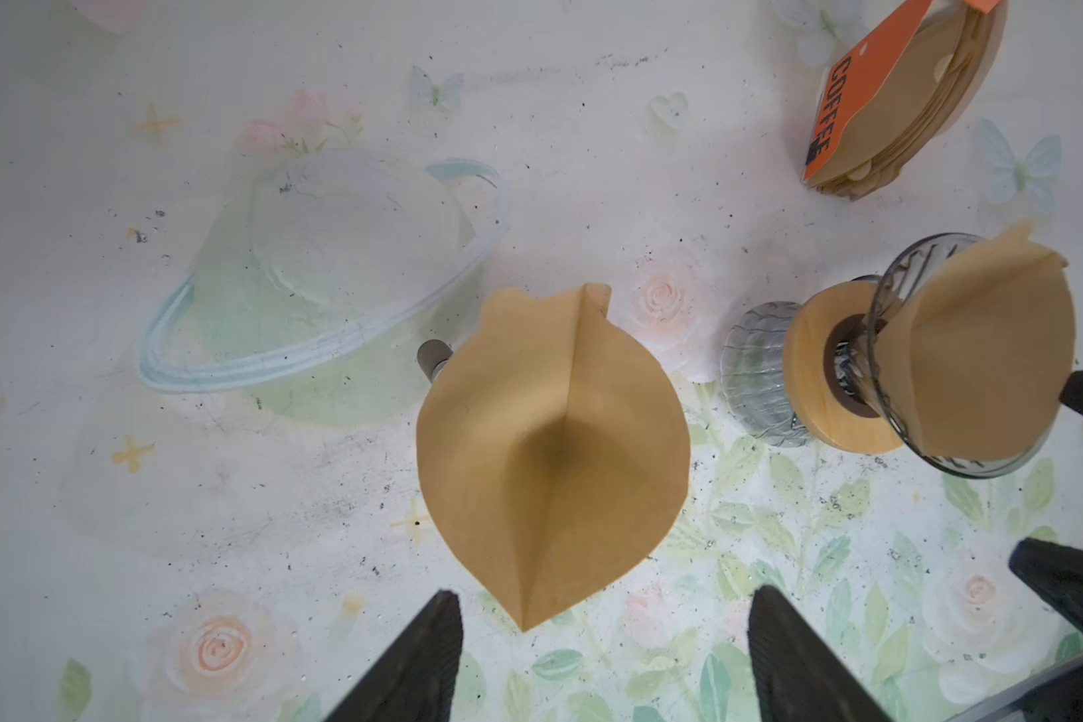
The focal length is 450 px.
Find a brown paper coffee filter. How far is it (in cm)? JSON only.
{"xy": [551, 424], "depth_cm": 20.4}
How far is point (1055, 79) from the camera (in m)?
0.472
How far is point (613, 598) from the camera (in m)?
0.340
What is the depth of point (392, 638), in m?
0.312
